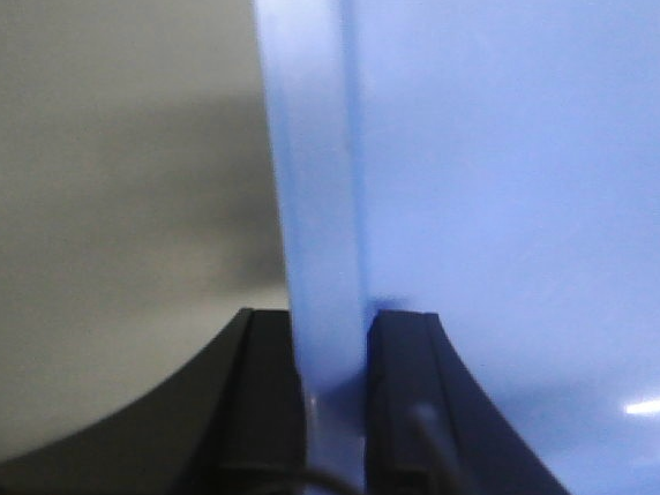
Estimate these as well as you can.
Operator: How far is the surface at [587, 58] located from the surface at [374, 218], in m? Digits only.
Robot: 0.057
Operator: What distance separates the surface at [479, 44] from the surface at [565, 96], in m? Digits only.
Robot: 0.023
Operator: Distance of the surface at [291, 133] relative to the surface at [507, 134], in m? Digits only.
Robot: 0.057
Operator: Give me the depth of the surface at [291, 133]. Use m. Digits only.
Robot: 0.091
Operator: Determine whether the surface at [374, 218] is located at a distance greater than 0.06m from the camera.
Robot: Yes.
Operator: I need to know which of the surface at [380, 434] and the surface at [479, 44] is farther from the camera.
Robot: surface at [479, 44]
